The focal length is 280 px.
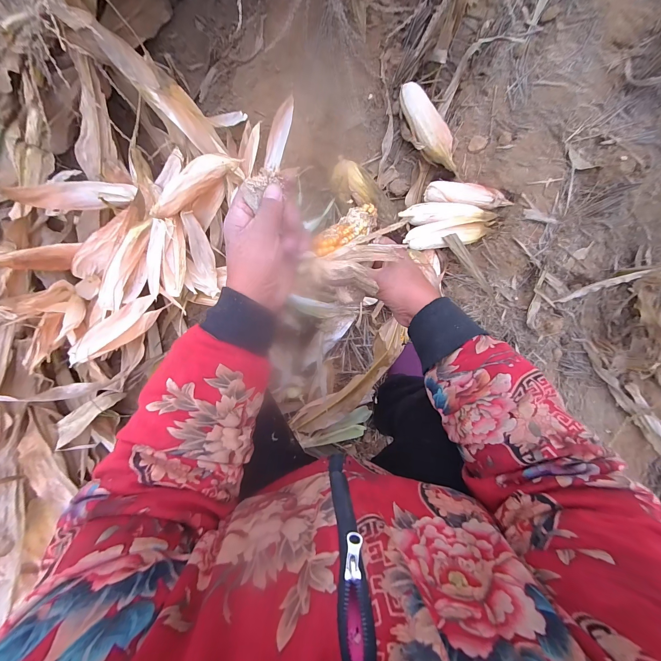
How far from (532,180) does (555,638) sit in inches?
35.58

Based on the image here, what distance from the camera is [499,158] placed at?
736 millimetres

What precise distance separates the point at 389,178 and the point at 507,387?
26.40 inches

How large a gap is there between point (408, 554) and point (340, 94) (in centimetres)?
87.6

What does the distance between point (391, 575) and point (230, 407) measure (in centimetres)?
17.3

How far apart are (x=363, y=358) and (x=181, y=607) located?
602 millimetres

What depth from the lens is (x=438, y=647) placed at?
0.500 ft

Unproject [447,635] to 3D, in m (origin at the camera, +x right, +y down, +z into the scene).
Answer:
(0.072, 0.188, 0.171)

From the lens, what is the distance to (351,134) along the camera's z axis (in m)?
0.714

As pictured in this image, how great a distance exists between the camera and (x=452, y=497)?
0.865 ft

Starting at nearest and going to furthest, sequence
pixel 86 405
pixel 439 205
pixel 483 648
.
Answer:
pixel 483 648
pixel 86 405
pixel 439 205

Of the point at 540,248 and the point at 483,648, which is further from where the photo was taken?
the point at 540,248

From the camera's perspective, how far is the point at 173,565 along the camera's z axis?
0.176m

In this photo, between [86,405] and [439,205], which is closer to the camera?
[86,405]

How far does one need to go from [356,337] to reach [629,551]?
57.8 cm

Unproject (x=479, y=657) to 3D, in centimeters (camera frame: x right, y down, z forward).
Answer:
(8.5, 18.6, 15.8)

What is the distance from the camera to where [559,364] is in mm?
682

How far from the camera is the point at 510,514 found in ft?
0.750

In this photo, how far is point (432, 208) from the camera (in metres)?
0.695

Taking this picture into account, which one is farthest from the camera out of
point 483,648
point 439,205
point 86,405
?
point 439,205

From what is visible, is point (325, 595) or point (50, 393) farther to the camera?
point (50, 393)

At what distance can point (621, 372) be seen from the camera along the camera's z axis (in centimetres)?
68.3

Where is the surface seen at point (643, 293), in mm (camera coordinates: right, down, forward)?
(814, -97, 721)
